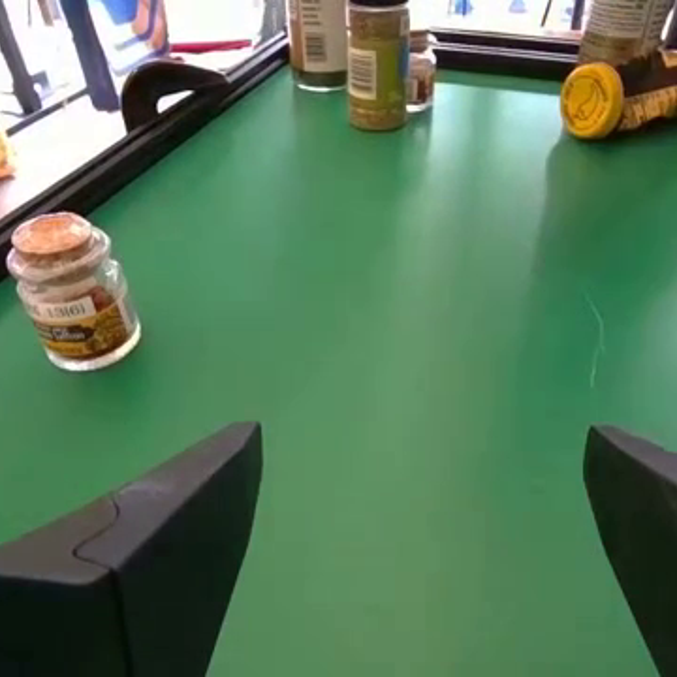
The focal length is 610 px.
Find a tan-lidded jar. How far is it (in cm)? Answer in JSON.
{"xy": [72, 292], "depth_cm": 24.1}
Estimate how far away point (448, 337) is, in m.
0.282
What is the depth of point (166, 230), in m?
0.352
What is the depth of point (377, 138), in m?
0.445
